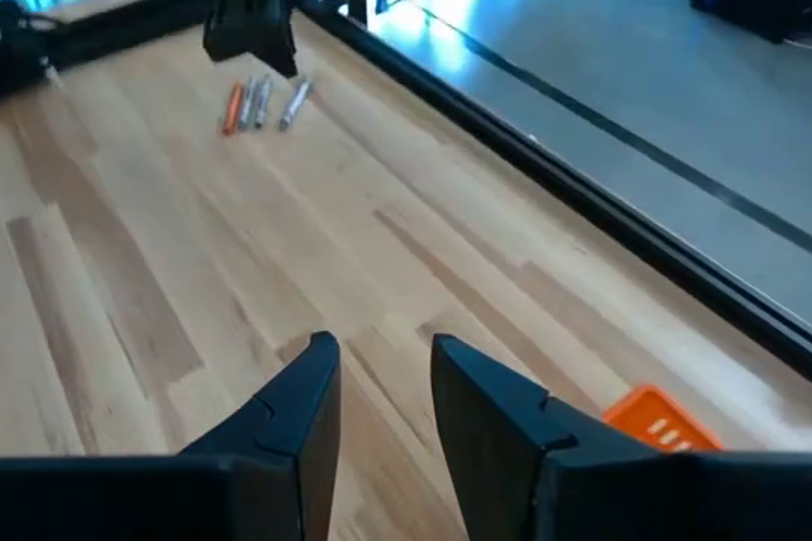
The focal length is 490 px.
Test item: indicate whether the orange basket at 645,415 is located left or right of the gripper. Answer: right
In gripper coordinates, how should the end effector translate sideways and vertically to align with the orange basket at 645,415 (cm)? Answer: right 15.2, down 11.1
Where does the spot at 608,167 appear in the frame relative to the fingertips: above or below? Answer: above
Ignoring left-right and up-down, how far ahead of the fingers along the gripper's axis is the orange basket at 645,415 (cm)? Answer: 12.2
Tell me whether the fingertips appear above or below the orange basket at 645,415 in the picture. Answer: above
